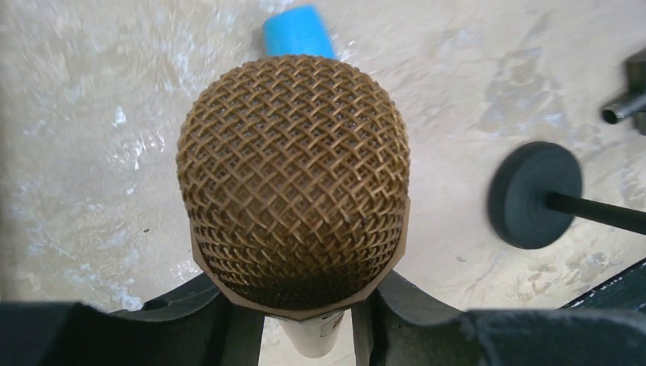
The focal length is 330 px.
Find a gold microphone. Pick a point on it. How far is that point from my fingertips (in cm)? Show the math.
Where the fingertips would meet: pixel (310, 239), depth ~ 14.8 cm
Gold microphone: pixel (295, 159), depth ~ 5.8 cm
Forward = object depth - fingertip depth = 5.8 - 14.8 = -9.0 cm
Right of the fingertips ~ 0.2 cm
Down from the fingertips ~ -2.9 cm
Total distance = sqrt(forward**2 + right**2 + down**2) = sqrt((-9.0)**2 + 0.2**2 + (-2.9)**2) = 9.5 cm
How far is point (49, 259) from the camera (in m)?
0.227
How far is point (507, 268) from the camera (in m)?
0.357
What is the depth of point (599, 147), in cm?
34.9
